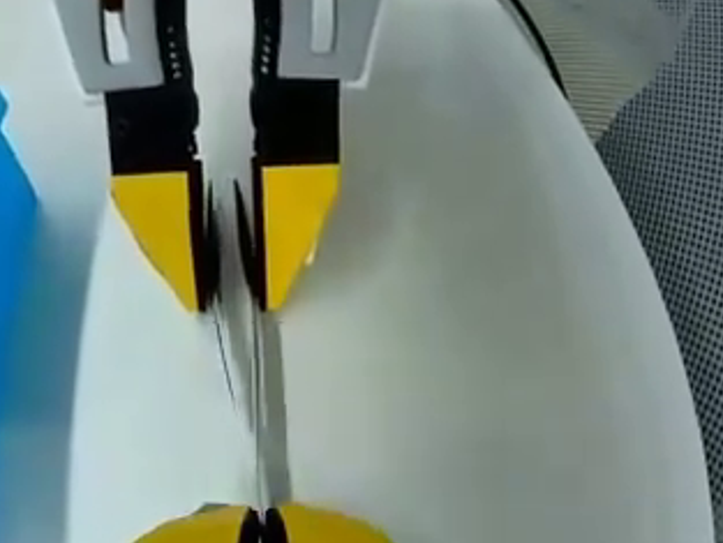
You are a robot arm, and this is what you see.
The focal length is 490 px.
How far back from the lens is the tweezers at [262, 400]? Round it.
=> I'd say 13 cm.
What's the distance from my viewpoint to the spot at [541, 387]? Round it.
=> 15 cm or so.
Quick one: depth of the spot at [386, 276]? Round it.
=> The spot at [386, 276] sits about 16 cm away.
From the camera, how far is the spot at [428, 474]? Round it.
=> About 13 cm.
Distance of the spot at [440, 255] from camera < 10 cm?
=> no
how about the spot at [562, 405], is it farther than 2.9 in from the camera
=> yes
